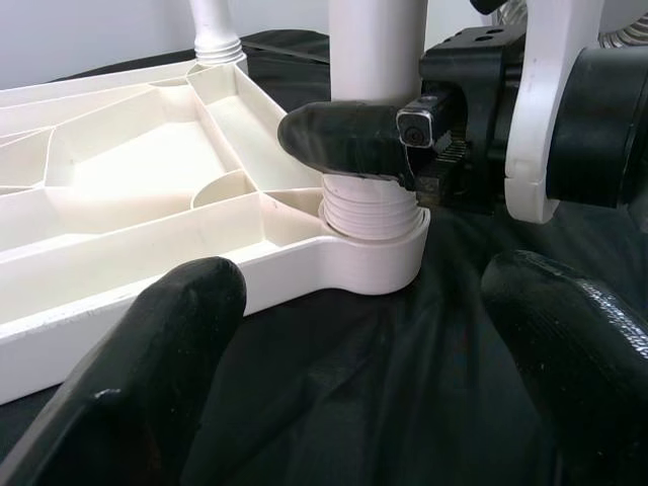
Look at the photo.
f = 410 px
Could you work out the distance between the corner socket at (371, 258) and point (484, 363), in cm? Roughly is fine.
6
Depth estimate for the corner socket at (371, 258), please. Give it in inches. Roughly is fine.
6
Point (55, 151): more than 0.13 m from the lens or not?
Yes.
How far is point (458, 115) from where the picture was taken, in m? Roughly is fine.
0.12
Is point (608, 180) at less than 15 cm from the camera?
Yes.
